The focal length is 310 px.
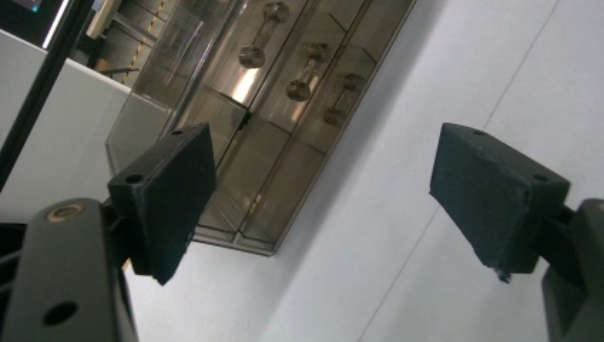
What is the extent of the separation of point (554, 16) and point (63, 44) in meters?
0.913

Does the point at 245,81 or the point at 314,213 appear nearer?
the point at 245,81

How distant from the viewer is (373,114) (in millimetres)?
200

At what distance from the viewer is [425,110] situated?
0.176 meters

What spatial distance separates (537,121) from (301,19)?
0.123 meters

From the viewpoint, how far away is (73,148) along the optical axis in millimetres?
1261

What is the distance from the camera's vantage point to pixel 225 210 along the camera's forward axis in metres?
0.181

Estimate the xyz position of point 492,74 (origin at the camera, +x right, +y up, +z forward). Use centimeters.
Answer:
(9.8, 4.9, 15.6)

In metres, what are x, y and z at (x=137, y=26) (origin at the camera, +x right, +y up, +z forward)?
(-0.619, 0.547, 1.161)

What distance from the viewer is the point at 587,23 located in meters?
0.135

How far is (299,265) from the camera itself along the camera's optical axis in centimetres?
20.1

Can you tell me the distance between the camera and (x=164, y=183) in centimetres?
7.8

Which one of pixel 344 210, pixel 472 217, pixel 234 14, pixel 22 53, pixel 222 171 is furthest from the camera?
pixel 22 53

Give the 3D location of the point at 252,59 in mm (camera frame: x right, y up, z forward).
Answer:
(-24, 57, 157)

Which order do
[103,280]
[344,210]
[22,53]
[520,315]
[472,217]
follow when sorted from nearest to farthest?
[103,280]
[472,217]
[520,315]
[344,210]
[22,53]

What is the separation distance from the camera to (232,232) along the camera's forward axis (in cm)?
19.0

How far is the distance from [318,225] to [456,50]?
13.2 centimetres

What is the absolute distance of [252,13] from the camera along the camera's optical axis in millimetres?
150

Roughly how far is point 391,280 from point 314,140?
0.309ft

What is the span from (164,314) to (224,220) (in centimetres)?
17.3

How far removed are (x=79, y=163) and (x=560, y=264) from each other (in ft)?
5.134

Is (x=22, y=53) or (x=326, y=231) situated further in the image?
(x=22, y=53)

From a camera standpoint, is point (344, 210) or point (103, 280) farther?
point (344, 210)
